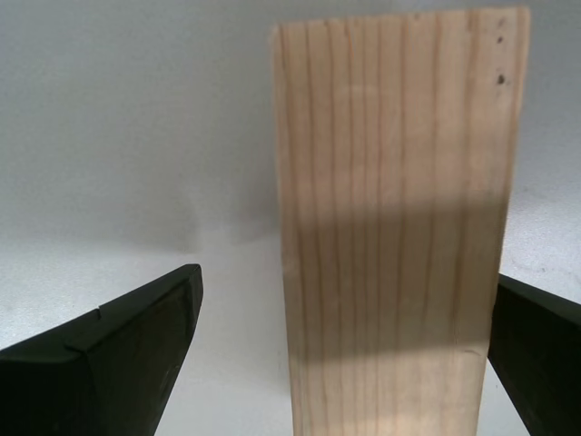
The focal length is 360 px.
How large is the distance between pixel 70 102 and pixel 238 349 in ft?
0.34

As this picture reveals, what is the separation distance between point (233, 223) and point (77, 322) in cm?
6.0

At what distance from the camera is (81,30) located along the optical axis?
10.4 cm

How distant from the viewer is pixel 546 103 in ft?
0.36

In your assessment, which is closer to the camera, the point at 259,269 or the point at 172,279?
the point at 172,279

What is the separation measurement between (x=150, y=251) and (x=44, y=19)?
0.08 metres

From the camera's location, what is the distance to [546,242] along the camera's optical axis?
12.3cm

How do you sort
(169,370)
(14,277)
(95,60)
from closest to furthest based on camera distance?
(169,370) → (95,60) → (14,277)

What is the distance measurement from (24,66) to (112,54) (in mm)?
27

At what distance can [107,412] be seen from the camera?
6.3cm

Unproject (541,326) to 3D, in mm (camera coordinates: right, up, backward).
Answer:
(52, -22, -75)

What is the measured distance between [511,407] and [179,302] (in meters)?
0.14

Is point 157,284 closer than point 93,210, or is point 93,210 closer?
point 157,284

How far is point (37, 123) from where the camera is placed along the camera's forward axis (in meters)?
0.11

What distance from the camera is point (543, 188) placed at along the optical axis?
117 mm

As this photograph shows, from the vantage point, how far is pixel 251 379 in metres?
0.14

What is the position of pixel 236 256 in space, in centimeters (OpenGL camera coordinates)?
(-2.1, -1.2, -12.5)

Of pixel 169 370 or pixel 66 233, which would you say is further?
pixel 66 233

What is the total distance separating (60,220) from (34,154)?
0.02 m

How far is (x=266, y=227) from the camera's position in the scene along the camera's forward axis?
0.12m

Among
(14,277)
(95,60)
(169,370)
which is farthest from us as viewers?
(14,277)

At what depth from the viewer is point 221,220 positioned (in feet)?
0.40

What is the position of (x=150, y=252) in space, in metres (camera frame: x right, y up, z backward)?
(-0.051, -0.010, -0.124)
